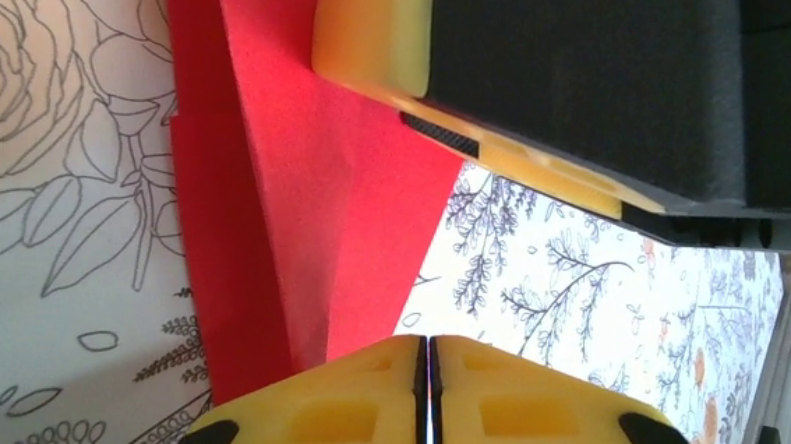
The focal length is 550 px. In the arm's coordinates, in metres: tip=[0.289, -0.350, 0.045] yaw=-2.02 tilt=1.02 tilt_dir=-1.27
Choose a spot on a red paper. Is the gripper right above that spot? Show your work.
Red paper: at (304, 275)
Spot straight below the gripper: (323, 342)
Gap right in the picture ≈ -0.010 m
Gap up in the picture ≈ 0.014 m
Picture right, in the arm's axes = (cos(yaw), sin(yaw)) = (cos(-2.02), sin(-2.02)) = (-0.434, -0.901)
Picture up, in the arm's axes = (-sin(yaw), cos(yaw)) = (0.901, -0.434)
Move = gap right × picture right + gap up × picture up = -0.010 × (-0.434, -0.901) + 0.014 × (0.901, -0.434) = (0.017, 0.003) m
Goal = tip + move = (0.289, -0.350) + (0.017, 0.003) = (0.306, -0.347) m
Length of the move = √(0.017² + 0.003²) = 0.017 m
Lined up (within 0.02 m)? 0.017 < 0.02, so yes
